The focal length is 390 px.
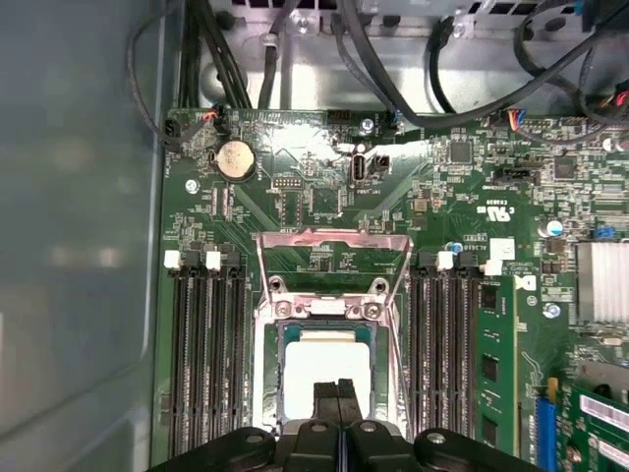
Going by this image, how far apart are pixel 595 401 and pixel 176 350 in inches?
7.76

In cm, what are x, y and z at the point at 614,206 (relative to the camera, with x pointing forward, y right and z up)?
(21.2, 16.6, 1.9)

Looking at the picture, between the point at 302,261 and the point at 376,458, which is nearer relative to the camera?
the point at 376,458

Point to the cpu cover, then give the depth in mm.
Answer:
(335,239), 208 mm

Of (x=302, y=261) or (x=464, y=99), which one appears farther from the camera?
(x=464, y=99)

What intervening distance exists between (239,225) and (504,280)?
0.443 feet

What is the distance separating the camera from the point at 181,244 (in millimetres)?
209

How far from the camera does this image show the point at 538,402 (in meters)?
0.202

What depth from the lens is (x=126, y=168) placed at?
177mm

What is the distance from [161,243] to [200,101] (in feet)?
0.290

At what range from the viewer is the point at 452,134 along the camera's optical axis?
215 mm

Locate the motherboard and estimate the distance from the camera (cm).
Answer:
[295, 167], 21.2 cm

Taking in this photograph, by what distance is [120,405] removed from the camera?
0.174 metres

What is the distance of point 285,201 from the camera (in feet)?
0.692

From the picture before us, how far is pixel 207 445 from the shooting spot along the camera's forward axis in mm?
98

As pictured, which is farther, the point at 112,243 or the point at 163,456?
the point at 163,456

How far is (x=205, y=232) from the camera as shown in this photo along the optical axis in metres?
0.209

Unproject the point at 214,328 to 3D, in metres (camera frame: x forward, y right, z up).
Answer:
(0.201, -0.050, -0.046)

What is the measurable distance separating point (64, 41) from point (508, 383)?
0.223 meters
